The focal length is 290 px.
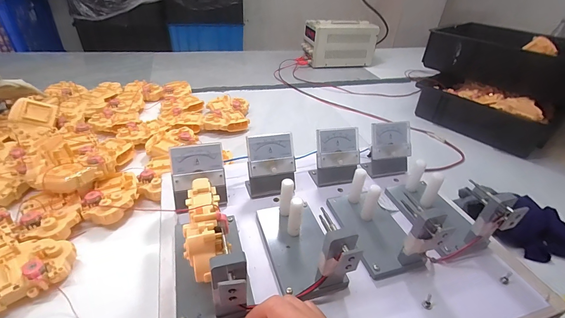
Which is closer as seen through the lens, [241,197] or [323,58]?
[241,197]

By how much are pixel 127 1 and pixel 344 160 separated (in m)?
1.886

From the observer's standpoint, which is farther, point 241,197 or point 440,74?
point 440,74

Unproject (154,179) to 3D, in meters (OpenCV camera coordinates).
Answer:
(-0.209, 0.032, 0.463)

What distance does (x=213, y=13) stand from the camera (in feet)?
6.262

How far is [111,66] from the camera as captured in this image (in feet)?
3.080

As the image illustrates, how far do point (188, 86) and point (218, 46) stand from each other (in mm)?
1408

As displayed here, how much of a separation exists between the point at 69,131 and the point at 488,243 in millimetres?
722

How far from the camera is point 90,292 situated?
0.337 m

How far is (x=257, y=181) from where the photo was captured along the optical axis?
0.385m

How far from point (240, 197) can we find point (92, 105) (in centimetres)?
49.1

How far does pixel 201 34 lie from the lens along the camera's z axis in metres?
1.975

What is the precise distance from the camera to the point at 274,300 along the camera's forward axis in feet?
0.758

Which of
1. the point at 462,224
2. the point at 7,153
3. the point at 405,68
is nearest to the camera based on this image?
the point at 462,224

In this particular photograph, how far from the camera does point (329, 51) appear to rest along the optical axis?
109.7cm

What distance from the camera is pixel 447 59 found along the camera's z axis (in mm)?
841

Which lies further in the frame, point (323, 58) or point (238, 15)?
point (238, 15)

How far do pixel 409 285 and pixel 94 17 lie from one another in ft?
6.785

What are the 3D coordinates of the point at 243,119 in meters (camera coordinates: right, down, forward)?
(-0.093, -0.094, 0.671)

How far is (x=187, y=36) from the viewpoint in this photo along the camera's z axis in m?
1.957

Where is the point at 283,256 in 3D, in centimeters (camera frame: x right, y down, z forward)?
(0.2, 10.6, 31.2)

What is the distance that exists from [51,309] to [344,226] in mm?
347

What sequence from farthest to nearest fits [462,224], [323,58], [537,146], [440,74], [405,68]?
[405,68] → [323,58] → [440,74] → [537,146] → [462,224]
